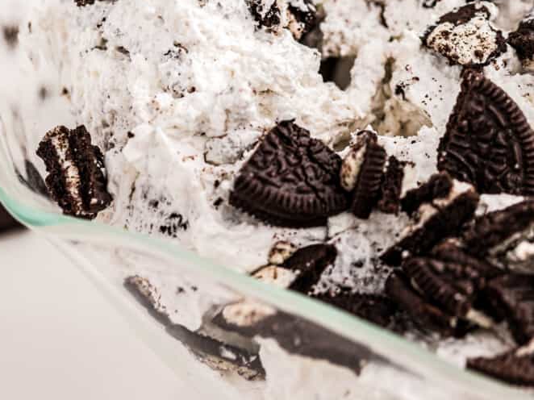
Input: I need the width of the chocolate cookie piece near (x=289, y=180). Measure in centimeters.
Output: 2.4
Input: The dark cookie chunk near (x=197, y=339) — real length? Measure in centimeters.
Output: 3.9
